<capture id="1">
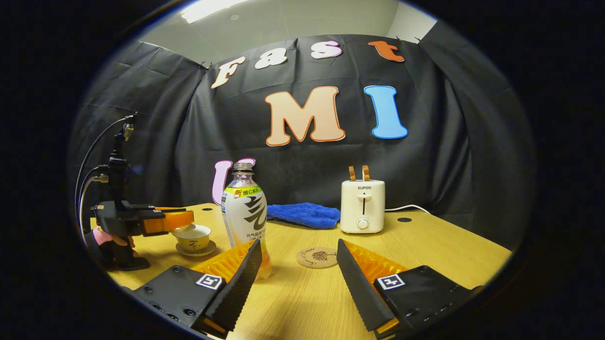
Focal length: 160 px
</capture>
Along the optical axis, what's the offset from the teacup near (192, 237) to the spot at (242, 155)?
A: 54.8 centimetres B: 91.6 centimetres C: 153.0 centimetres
A
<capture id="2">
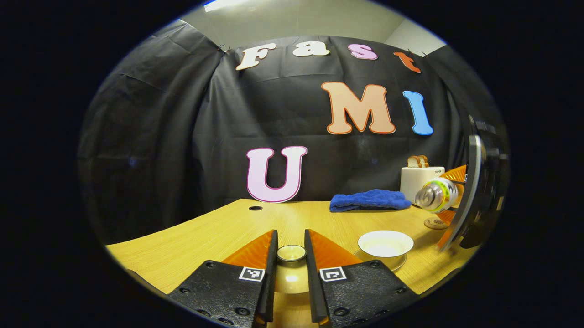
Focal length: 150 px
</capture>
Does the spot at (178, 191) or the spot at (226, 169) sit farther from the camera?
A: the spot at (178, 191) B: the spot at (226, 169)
B
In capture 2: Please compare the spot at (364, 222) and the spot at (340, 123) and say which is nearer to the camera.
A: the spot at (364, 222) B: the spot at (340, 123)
A
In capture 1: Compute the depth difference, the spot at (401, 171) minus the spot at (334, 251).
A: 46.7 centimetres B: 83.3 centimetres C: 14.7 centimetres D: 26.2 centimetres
D
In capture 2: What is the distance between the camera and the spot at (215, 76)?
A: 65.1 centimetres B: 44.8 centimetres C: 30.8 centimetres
A
